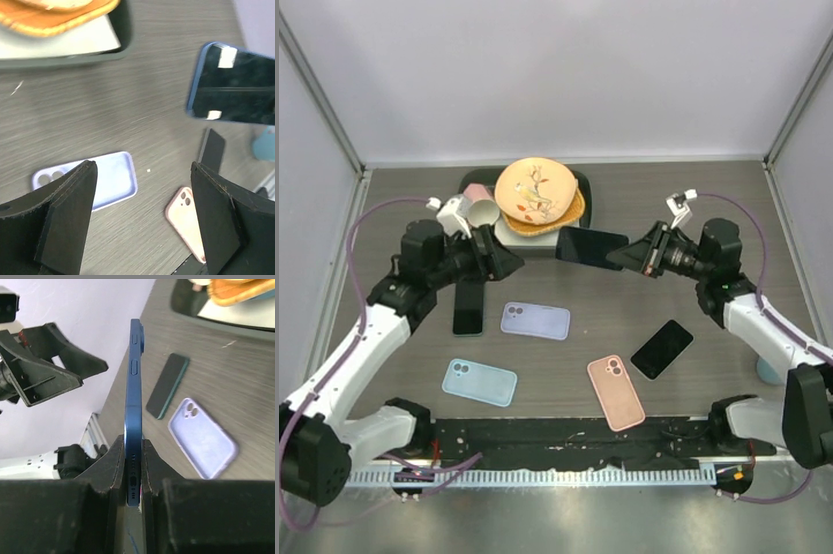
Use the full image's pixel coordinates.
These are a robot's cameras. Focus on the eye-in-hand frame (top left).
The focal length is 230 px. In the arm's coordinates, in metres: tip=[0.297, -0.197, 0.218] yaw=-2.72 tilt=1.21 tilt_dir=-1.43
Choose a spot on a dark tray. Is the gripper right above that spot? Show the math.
Dark tray: pixel (119, 34)
Going straight down, the gripper lands at: (56, 179)
Error right in the image ≈ 0.061 m
Error up in the image ≈ 0.224 m
Image right, in the arm's axes = (cos(yaw), sin(yaw)) = (cos(-2.72), sin(-2.72)) = (-0.912, -0.409)
Image up, in the arm's axes = (-sin(yaw), cos(yaw)) = (0.409, -0.912)
Move = error right × image right + error up × image up = 0.061 × (-0.912, -0.409) + 0.224 × (0.409, -0.912) = (0.036, -0.229) m
Target = tip + move = (0.297, -0.197) + (0.036, -0.229) = (0.333, -0.426) m
Length of the move = √(0.036² + (-0.229)²) = 0.232 m
Lined up (within 0.02 m)? 0.232 ≥ 0.02, so no
